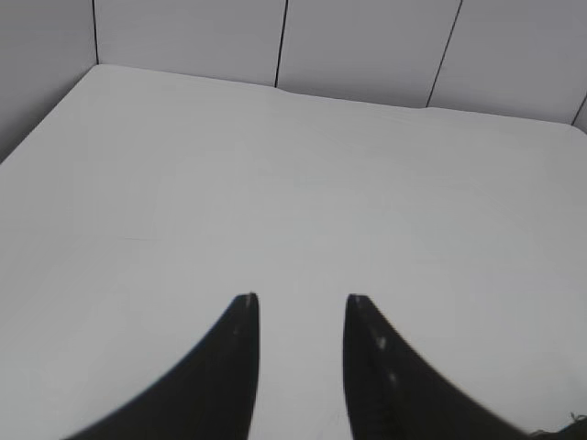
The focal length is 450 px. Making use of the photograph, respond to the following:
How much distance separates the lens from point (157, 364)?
313 mm

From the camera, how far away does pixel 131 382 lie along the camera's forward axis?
300 mm

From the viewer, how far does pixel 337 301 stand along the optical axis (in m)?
0.382
